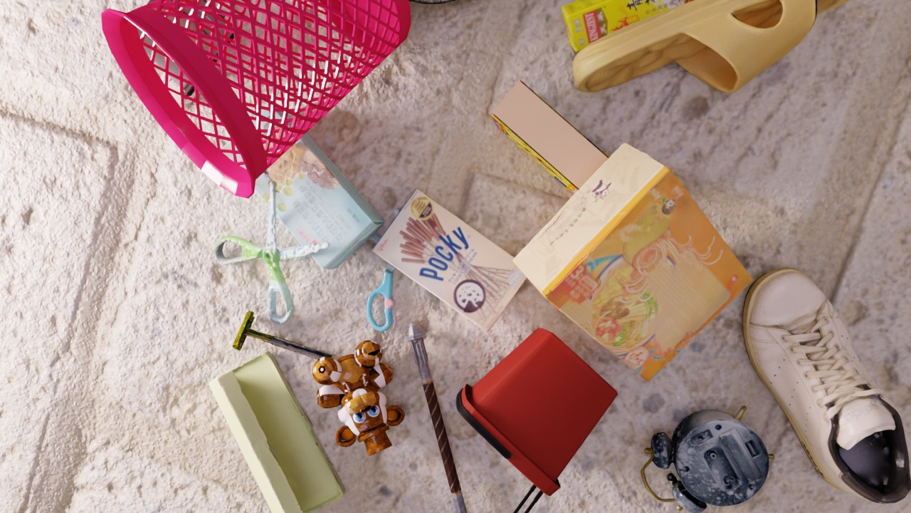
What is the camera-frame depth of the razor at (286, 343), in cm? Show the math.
Edge pixels: (247, 311), (330, 357)
True size across the view ≈ 10.4 cm
Size in pixels = √((330 − 247)² + (357 − 311)²) = 95 px
Focal length ≈ 650 px
Distance from the camera = focal length × true size / size in pixels = 650 × 10.4 / 95 = 71.2 cm
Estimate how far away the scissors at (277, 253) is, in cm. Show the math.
Edge pixels: (221, 239), (291, 315)
True size across the view ≈ 11.1 cm
Size in pixels = √((291 − 221)² + (315 − 239)²) = 103 px
Distance from the camera = focal length × true size / size in pixels = 650 × 11.1 / 103 = 70.0 cm
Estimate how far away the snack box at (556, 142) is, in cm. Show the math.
Edge pixels: (502, 98), (591, 176)
True size across the view ≈ 11.6 cm
Size in pixels = √((591 − 502)² + (176 − 98)²) = 118 px
Distance from the camera = focal length × true size / size in pixels = 650 × 11.6 / 118 = 63.9 cm
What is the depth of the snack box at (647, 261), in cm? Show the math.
Edge pixels: (571, 196), (703, 328)
True size across the view ≈ 17.4 cm
Size in pixels = √((703 − 571)² + (328 − 196)²) = 187 px
Distance from the camera = focal length × true size / size in pixels = 650 × 17.4 / 187 = 60.5 cm
